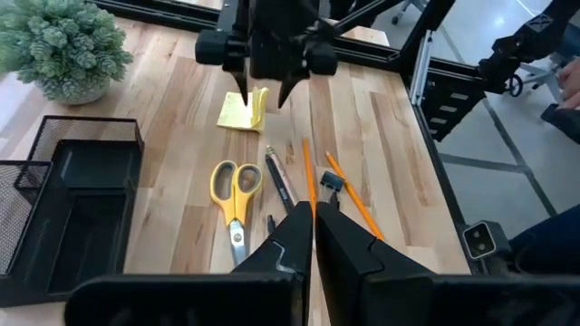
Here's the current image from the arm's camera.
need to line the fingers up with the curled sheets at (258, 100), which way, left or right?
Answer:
Should be left.
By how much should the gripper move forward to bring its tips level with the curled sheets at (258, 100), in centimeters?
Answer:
Looks like 41.5 cm.
